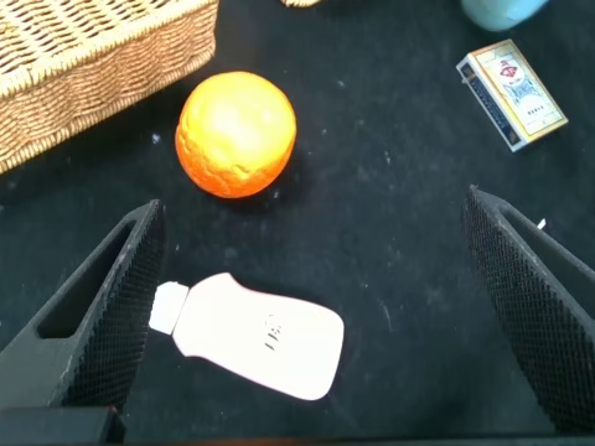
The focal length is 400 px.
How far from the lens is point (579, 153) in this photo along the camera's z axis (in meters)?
0.40

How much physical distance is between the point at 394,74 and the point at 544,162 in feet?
0.54

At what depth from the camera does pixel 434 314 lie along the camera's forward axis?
29.4 cm

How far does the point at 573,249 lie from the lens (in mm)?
354

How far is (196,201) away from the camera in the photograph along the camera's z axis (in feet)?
0.87

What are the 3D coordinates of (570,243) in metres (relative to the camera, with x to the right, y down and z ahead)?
(0.237, 0.018, 0.356)

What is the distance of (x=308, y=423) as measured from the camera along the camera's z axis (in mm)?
243

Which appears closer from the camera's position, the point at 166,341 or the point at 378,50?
the point at 166,341

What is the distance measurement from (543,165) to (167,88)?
0.34m

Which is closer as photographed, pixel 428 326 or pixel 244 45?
pixel 428 326

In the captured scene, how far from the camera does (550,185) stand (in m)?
0.37

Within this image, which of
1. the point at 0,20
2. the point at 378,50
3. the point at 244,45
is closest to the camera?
the point at 0,20

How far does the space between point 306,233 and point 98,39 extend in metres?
0.17

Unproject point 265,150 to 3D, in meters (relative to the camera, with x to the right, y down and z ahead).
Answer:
(-0.018, -0.040, 0.223)

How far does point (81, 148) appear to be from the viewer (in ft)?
0.83

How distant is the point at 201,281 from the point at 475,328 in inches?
8.04

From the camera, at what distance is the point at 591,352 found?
0.07 meters
